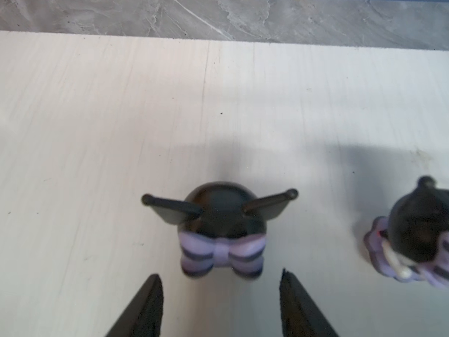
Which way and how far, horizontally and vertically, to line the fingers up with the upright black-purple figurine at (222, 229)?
0.000 meters to the left; 0.025 meters up.

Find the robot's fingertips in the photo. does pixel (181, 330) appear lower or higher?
Lower.

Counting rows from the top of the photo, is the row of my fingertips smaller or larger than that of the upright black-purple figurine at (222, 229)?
Larger.

